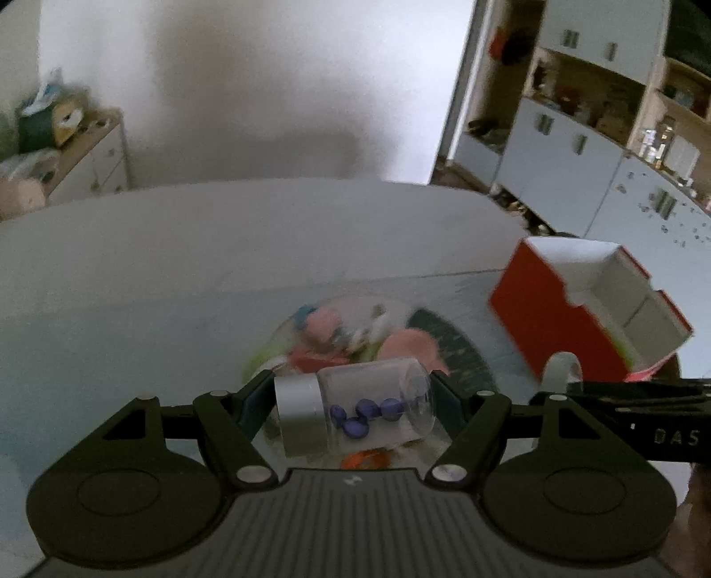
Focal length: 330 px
how about point (541, 166), is it farther than 3000 mm from the camera
Reply YES or NO.
NO.
I want to know how far point (308, 74) is from the camera.
Along the camera's viewing axis, point (308, 74) is 955 mm out.
Which of these two is further from the camera: point (386, 142), point (393, 496)?
Ranking point (386, 142) and point (393, 496) by depth, the farther comes out as point (386, 142).
How far is point (393, 496) away from point (541, 166)?
Going straight from point (393, 496) to point (541, 166) covers 2546 mm.
